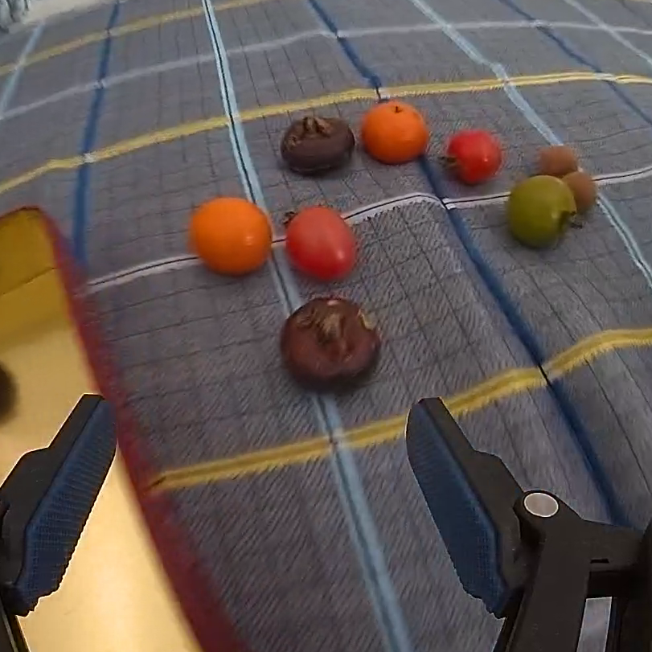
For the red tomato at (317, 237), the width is 0.031m.
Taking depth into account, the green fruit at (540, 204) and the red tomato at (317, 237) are 0.112m apart.
